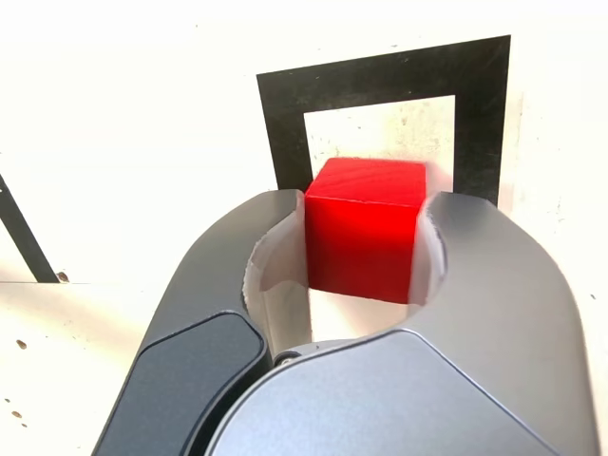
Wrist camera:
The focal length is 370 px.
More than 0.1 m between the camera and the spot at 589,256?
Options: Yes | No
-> Yes
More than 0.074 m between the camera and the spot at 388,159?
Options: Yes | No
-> Yes
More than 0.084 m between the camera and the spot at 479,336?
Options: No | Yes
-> No
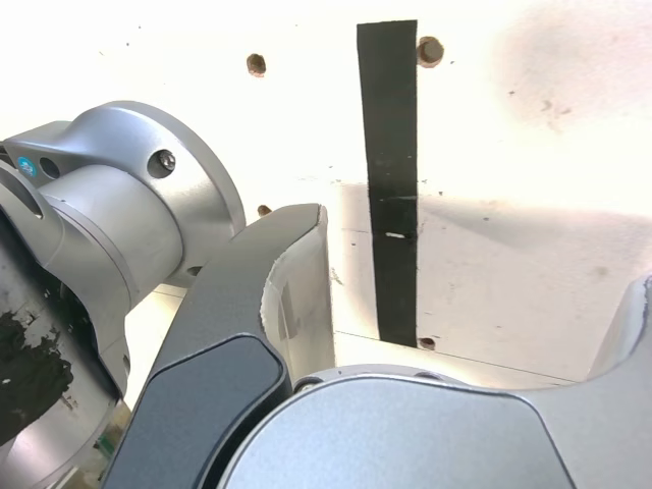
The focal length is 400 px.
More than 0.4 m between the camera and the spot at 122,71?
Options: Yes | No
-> No
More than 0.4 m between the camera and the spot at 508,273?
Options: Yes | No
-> No
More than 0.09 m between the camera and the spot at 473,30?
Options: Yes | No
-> Yes
